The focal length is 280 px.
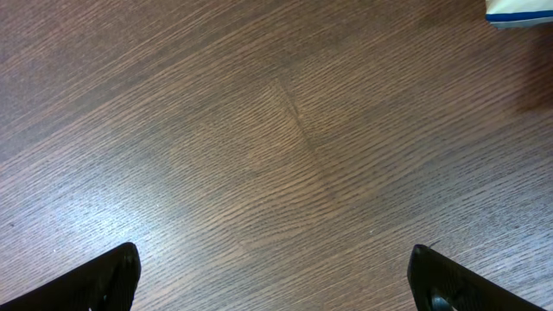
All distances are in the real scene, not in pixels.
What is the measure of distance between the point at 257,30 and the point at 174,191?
0.13m

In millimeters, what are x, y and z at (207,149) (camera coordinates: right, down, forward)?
(-47, -4, 200)

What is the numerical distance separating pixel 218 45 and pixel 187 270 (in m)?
0.16

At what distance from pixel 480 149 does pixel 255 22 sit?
177 mm

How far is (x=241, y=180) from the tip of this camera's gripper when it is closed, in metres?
0.11

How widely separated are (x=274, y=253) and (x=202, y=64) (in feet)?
0.47

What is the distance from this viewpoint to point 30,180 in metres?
0.21

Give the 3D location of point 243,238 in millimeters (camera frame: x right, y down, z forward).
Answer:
(-22, 60, 199)

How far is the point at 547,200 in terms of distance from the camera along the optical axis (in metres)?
0.18

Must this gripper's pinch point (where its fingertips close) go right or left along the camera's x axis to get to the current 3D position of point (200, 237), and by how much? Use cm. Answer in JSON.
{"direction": "left", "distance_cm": 5.3}

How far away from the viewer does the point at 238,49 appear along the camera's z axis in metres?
0.20

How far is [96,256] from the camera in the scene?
0.680 ft

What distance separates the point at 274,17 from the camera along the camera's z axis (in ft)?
0.64

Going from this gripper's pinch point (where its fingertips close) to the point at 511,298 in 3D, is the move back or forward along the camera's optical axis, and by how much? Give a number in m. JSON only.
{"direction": "back", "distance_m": 0.034}

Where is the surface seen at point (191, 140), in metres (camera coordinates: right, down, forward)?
(-0.059, -0.010, 0.201)

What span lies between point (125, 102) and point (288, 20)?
132 mm

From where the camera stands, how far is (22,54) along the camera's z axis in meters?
0.21

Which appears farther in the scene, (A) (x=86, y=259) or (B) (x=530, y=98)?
(A) (x=86, y=259)

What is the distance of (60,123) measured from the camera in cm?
20.8

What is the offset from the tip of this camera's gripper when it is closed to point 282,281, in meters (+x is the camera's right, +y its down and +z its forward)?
(0.007, 0.054, 0.103)

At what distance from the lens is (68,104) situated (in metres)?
0.21

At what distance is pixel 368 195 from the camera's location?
0.632 ft

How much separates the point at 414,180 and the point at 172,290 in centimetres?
18.9
